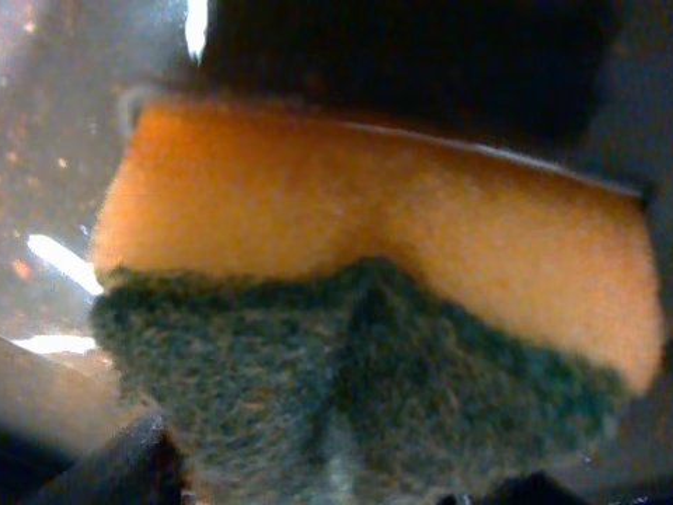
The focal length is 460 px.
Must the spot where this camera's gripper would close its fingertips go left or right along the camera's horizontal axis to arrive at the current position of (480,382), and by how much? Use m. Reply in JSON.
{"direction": "right", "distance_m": 0.024}

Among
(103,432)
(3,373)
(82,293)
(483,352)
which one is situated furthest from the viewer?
(103,432)

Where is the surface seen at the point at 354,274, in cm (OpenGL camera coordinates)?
(0.2, -0.3, -5.7)

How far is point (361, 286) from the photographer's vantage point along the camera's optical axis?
0.185 ft

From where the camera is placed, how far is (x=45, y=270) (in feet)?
0.279

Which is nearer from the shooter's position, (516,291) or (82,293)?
(516,291)

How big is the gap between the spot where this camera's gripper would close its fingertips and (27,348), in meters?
0.070

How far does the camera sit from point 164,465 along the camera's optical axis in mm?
71

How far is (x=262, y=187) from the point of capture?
0.059 meters

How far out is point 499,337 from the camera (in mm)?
57

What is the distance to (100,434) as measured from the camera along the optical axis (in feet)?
0.448

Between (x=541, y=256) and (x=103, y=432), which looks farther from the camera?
(x=103, y=432)

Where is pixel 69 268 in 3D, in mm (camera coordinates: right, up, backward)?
(-51, -3, -84)

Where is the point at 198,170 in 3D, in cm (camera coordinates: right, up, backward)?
(-1.8, 1.1, -5.9)

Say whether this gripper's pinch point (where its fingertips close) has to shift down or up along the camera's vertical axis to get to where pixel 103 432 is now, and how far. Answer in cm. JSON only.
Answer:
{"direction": "down", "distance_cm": 2.2}

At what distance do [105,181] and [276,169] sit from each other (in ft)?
0.097

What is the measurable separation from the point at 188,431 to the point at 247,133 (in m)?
0.041

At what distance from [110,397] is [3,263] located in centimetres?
5.2

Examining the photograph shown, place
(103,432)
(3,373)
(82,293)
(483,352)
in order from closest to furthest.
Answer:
1. (483,352)
2. (82,293)
3. (3,373)
4. (103,432)

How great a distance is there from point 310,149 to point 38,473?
0.510 feet

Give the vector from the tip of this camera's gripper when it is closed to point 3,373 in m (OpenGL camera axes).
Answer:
(-0.082, 0.002, -0.020)

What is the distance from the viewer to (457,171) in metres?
0.062

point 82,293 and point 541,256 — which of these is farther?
point 82,293

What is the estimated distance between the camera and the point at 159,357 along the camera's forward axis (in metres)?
0.055

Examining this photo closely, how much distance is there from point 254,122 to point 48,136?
0.102 ft

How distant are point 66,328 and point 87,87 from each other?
0.204 ft

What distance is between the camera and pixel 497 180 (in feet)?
0.204
